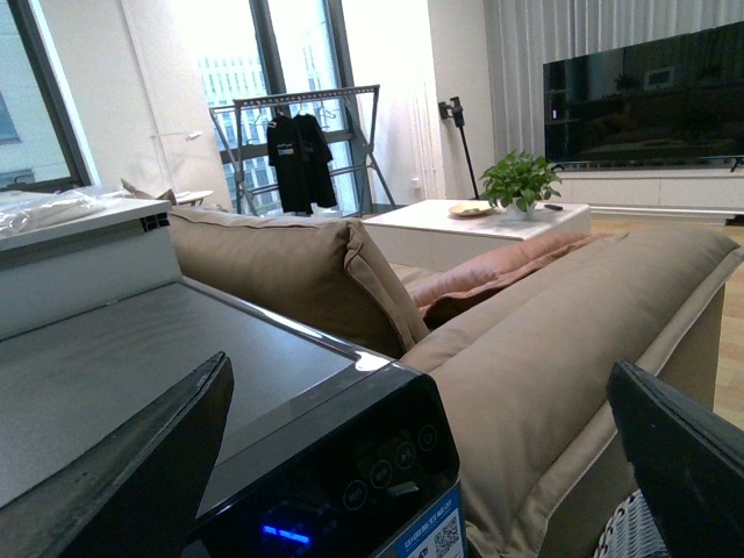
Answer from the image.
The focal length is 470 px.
(1) I'm trying to aim at the QR code at (419, 539) — tell me the sideways and up/down shift. No need to be exact.
Solution: Right: 2 cm, then down: 26 cm
(2) If we only count the gripper's forward direction, how far is the QR code at (419, 539) from the fingertips? No need to be exact.
Solution: Around 12 cm
